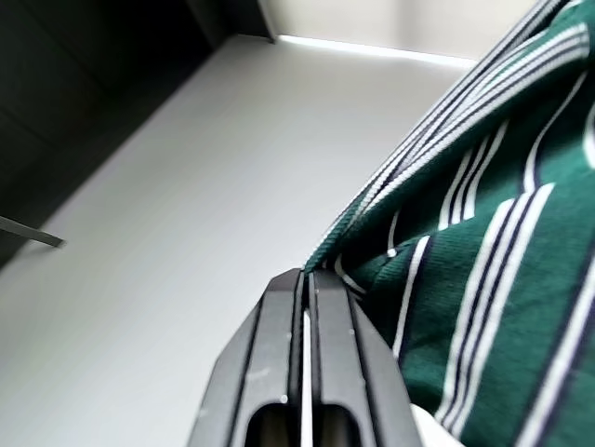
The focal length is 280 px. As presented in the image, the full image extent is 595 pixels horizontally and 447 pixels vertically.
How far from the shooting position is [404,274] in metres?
0.087

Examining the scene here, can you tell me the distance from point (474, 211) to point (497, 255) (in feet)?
0.045

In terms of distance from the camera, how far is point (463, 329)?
0.254 feet

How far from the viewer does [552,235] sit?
78mm

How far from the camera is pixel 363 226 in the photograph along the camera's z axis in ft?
0.290

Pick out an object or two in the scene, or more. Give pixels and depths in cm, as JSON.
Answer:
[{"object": "T-shirt", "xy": [483, 233], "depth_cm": 7.4}]

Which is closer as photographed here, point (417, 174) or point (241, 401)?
point (241, 401)

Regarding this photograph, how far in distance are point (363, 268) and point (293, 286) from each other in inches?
1.05

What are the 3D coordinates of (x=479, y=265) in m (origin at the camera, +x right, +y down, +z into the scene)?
(0.047, 0.005, 0.075)

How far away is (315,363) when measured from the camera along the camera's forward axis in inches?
2.37

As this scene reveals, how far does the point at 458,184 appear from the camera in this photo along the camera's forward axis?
0.272ft

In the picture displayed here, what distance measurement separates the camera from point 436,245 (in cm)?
8.2

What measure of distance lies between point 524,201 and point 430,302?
37 mm

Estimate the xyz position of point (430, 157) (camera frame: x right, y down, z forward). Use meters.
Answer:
(0.036, -0.025, 0.078)

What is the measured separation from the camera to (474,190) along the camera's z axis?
3.18 inches

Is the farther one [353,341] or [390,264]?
[390,264]
